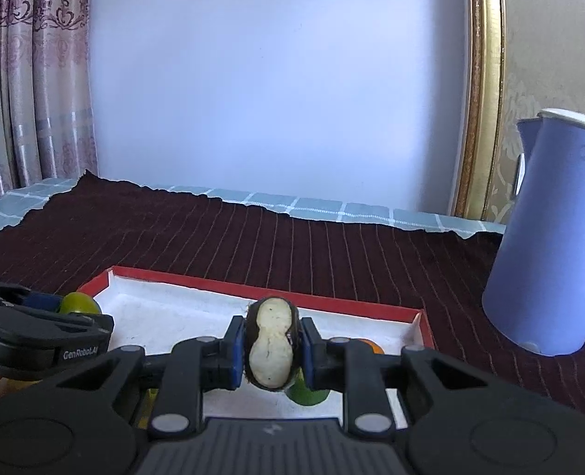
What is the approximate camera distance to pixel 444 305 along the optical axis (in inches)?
13.89

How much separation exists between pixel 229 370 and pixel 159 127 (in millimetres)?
1063

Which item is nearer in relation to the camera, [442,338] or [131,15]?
[442,338]

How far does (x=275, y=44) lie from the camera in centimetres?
78.7

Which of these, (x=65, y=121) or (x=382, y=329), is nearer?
(x=382, y=329)

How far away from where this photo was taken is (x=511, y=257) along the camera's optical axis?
30.6 cm

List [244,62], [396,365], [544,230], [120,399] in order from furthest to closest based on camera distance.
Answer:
1. [244,62]
2. [544,230]
3. [396,365]
4. [120,399]

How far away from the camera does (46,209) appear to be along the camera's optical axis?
1.834 ft

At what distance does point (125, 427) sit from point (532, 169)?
1.201ft

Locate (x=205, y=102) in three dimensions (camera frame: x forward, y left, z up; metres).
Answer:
(0.914, 0.246, 0.388)

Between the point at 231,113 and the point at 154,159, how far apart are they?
32.9cm

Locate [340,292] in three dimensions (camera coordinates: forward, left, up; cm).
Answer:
(37.4, -5.3, -6.0)

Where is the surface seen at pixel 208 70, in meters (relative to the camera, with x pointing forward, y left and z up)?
(0.873, 0.231, 0.470)

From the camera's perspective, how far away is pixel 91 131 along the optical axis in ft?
3.598

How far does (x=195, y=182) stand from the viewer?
102.4 centimetres

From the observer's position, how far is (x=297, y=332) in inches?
4.92

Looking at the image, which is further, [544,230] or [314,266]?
[314,266]

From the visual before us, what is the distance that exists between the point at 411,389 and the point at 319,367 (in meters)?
0.028

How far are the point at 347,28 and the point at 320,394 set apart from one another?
0.791 meters

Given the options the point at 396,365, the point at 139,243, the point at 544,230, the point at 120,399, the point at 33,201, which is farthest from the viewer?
the point at 33,201

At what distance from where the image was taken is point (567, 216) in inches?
9.44

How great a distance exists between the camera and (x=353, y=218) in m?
0.577

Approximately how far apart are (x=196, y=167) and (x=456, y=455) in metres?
1.039
